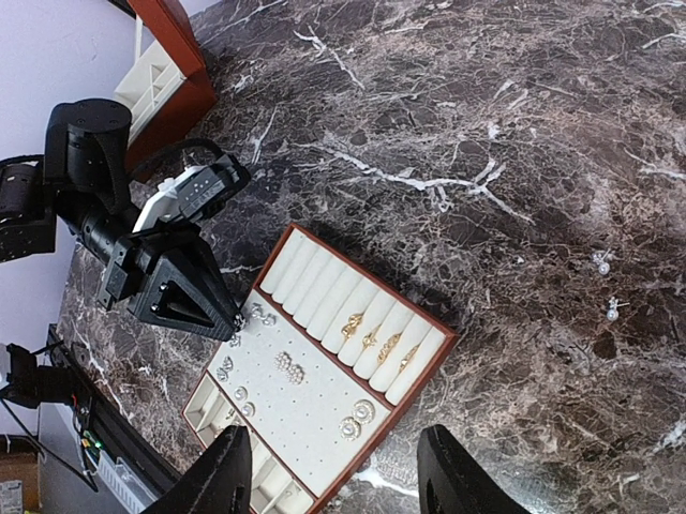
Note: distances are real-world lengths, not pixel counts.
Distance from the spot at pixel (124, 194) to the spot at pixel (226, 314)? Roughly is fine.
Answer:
5 inches
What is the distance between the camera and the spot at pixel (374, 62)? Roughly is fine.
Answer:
13 inches
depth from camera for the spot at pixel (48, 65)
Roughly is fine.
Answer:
20 inches
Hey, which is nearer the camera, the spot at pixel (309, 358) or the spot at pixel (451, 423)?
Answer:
the spot at pixel (451, 423)
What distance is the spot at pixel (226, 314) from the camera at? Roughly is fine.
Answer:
11 inches
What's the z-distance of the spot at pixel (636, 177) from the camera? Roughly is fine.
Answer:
7 inches
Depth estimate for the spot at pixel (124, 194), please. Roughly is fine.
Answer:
10 inches
